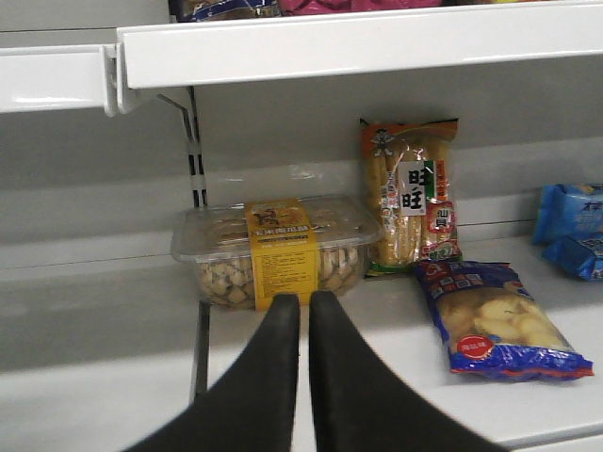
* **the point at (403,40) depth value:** 24 centimeters
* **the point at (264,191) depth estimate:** 64 centimeters
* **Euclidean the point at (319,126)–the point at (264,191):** 12 centimeters
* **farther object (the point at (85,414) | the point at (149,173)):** the point at (149,173)
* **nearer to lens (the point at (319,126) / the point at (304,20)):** the point at (304,20)
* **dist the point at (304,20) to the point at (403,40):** 5 centimeters
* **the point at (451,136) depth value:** 62 centimeters
